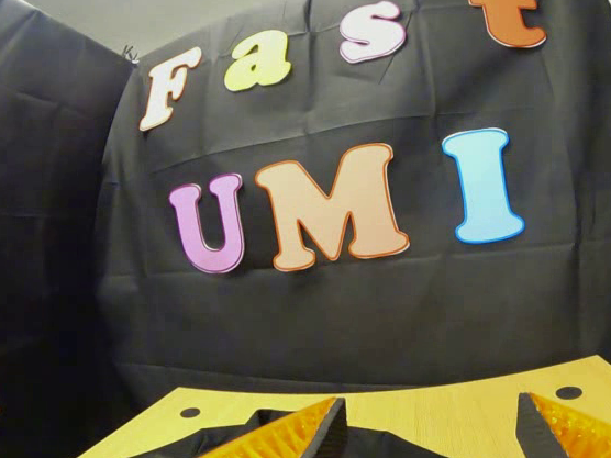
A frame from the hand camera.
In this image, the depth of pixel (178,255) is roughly 109.4 centimetres.
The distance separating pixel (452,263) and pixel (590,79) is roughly 70.7 centimetres.
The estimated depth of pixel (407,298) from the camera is 82.6 centimetres.
